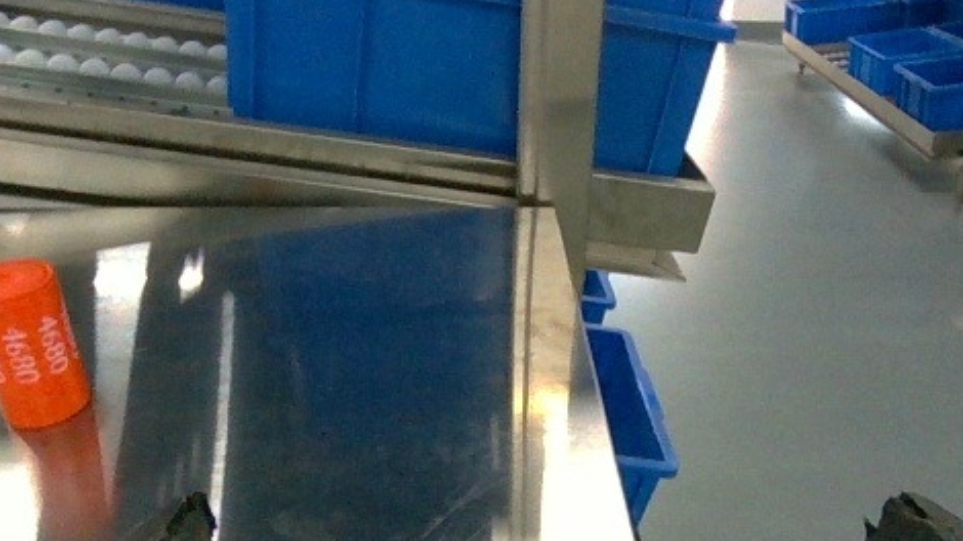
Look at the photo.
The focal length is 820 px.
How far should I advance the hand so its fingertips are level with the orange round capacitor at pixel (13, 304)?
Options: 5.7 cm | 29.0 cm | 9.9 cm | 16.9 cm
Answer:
29.0 cm
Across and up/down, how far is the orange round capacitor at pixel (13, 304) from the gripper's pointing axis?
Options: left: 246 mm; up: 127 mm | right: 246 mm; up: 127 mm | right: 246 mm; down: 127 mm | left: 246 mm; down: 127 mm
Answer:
left: 246 mm; down: 127 mm
